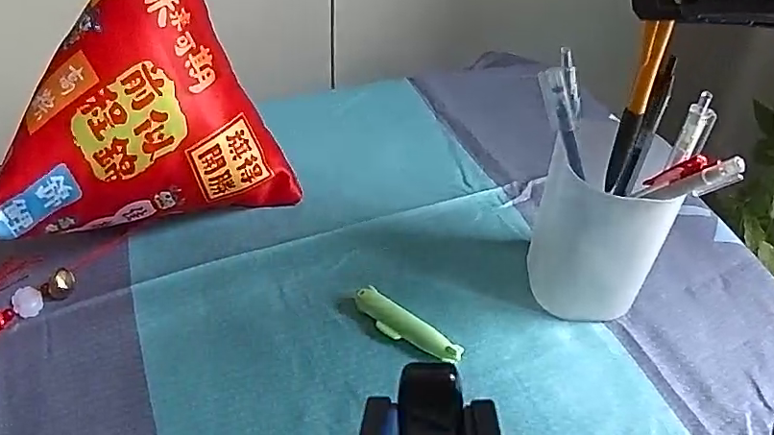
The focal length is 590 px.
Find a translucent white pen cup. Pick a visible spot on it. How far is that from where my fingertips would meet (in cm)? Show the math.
Where the fingertips would meet: at (437, 422), depth ≈ 13.1 cm
Translucent white pen cup: at (597, 246), depth ≈ 28.8 cm
Forward = object depth - fingertip depth = 28.8 - 13.1 = 15.7 cm
Right of the fingertips ≈ 8.0 cm
Down from the fingertips ≈ -4.6 cm
Straight-line distance = sqrt(forward^2 + right^2 + down^2) = sqrt(15.7^2 + 8.0^2 + (-4.6)^2) = 18.2 cm
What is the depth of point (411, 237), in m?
0.36
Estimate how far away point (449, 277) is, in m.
0.34
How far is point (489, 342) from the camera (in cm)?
31.6
